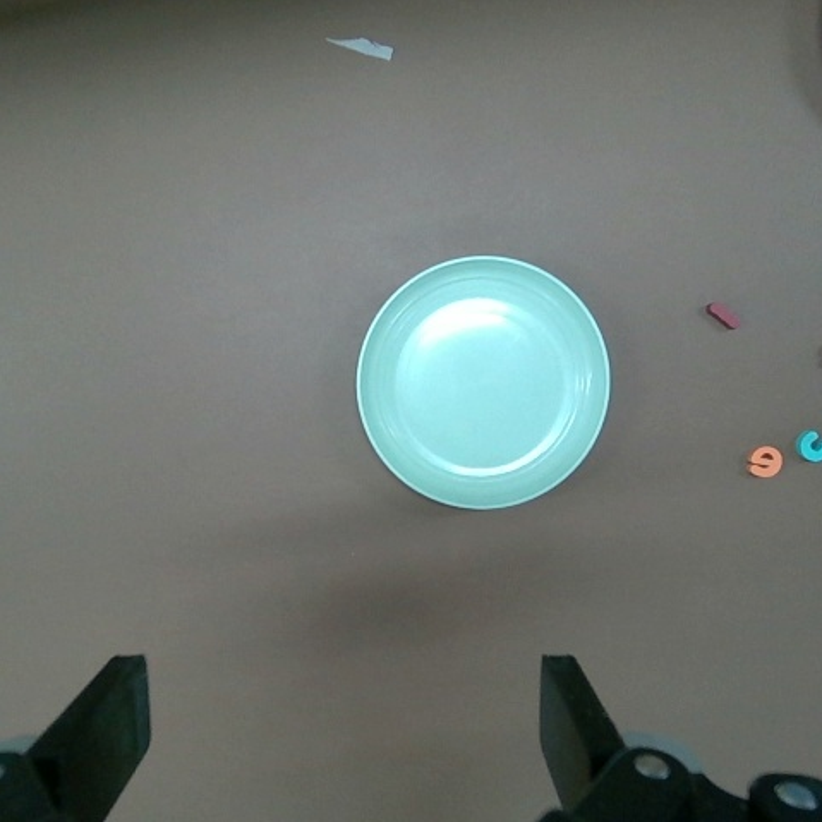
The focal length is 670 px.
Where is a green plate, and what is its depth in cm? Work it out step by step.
Pixel: (483, 376)
Edge pixels: (393, 472), (572, 294)
Size in pixels = sqrt((572 - 393)**2 + (472 - 294)**2) = 252 px
Physical size ~ 19.6 cm
Depth = focal length * physical size / size in pixels = 670 * 19.6 / 252 = 52.1 cm
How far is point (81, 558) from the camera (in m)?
0.563
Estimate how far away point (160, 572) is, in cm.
56.2
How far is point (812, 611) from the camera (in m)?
0.549
